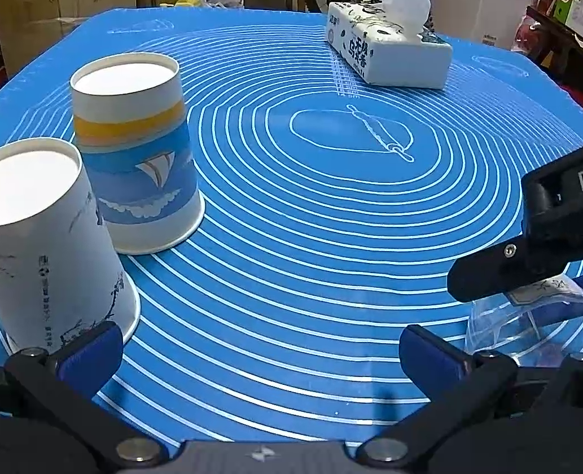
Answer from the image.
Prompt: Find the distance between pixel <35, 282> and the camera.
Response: 11.9cm.

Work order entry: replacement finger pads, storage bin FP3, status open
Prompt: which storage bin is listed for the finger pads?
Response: Bin FP3

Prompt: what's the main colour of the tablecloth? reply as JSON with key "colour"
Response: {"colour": "blue"}

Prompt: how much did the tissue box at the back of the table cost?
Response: Can't tell its price from a photo.

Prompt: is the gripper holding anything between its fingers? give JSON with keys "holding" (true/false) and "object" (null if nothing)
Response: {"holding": false, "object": null}

